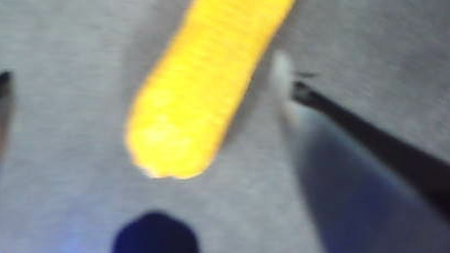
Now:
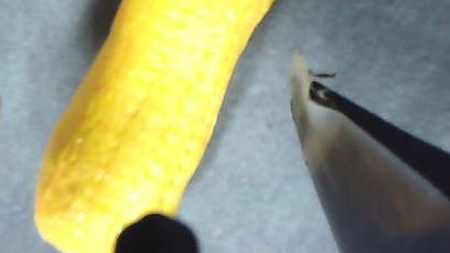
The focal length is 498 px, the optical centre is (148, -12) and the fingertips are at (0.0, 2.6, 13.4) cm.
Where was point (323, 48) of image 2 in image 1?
[321, 51]
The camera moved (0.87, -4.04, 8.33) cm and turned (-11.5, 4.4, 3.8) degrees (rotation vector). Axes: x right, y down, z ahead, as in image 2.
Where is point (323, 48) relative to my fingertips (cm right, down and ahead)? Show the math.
In image 1: (321, 51)
Lens distortion: small
With the camera's turn undone = (321, 51) rotated by (11.5, -4.4, -3.8) degrees = (279, -60)
Shift in y = -60 - 48 = -108 px
Pixels from centre = -60 - (-12) = -48 px
Depth = (focal length · move down - pixels from centre · move ahead) / shift = (498 · (-4.04) - (-48) · 8.33) / (-108) = (-2011.92 - (-399.84)) / (-108) = -1612.08 / (-108) = 14.9 cm
Right of the camera = (x - centre x) · depth / focal length = (323 - 148) · 14.9 / 498 = 5.2 cm
Down from the camera = (y - centre y) · depth / focal length = (48 - (-12)) · 14.9 / 498 = 1.8 cm
From the fingertips = (right, down, depth) - fingertips = (5.2, 1.8, 14.9) - (0.0, 2.6, 13.4) = (5.2, -0.8, 1.5) cm
If I closed now, would that point be between the fingertips? no
